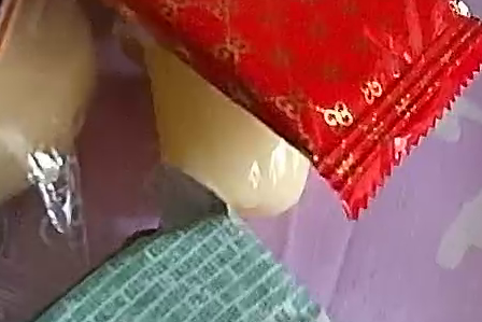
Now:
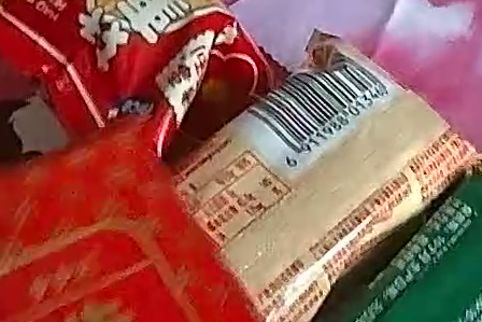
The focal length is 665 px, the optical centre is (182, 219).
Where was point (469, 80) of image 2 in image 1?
out of view
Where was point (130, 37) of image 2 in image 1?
out of view
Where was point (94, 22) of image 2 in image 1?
out of view
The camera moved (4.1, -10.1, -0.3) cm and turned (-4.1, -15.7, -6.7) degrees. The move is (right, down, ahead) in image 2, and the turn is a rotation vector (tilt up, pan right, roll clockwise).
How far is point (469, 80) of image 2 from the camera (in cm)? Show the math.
Same point in image 1: out of view, so can't triangulate
Estimated depth ≈ 17.9 cm
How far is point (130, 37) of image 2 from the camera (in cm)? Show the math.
Same point in image 1: out of view, so can't triangulate
Estimated depth ≈ 15.0 cm
